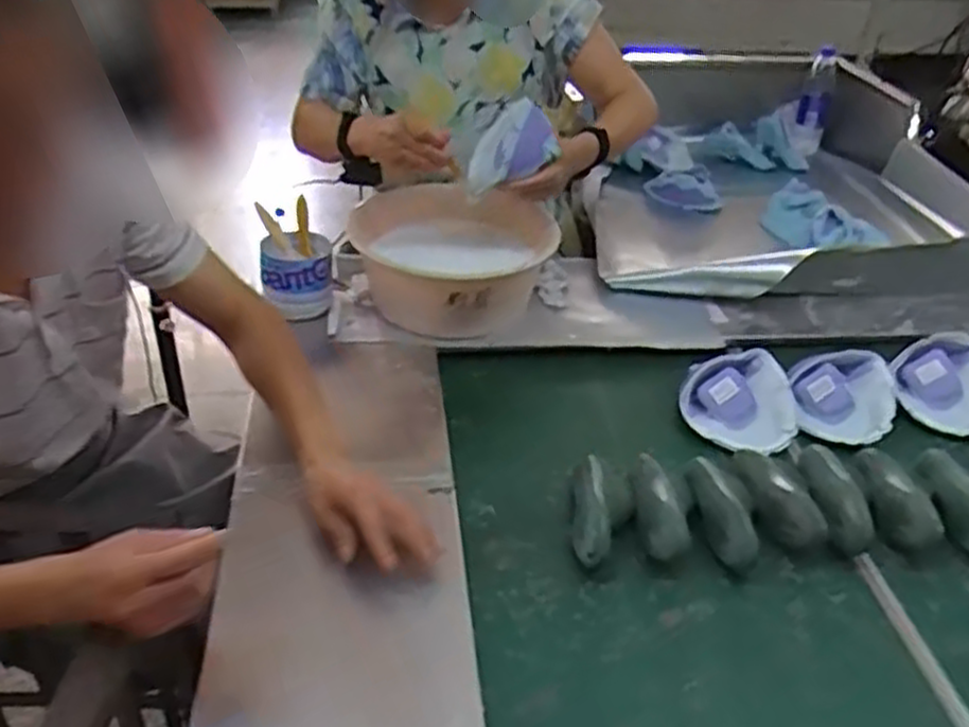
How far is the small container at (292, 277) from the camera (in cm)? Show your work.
Opposite edges: (311, 232), (311, 319)
True span ~ 12.7 cm
Span in pixels = 319 - 232 = 87 px
Focal length ~ 840 px
Depth = focal length * true span / span in pixels = 840 * 12.7 / 87 = 122.6 cm
